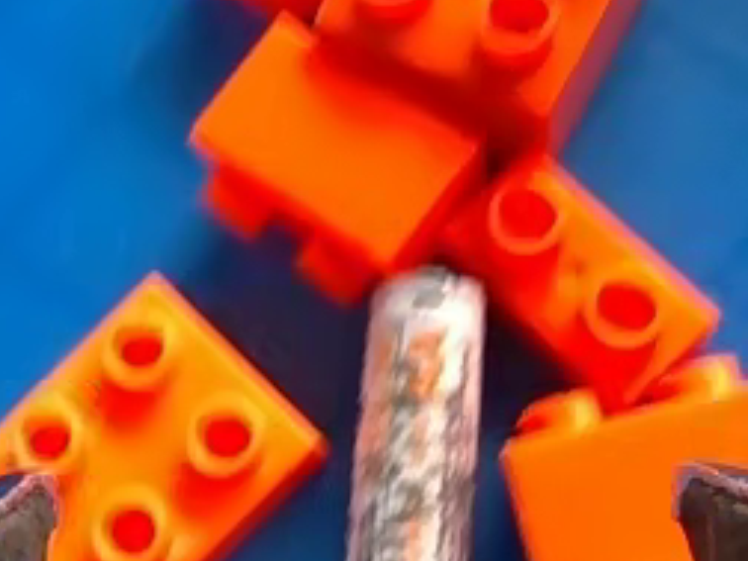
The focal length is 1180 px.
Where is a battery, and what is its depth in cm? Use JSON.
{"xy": [414, 470], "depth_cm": 12.2}
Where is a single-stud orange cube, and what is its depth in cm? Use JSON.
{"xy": [167, 443], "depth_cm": 13.5}
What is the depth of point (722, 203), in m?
0.136
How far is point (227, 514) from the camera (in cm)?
13.3
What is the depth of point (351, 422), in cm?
14.0
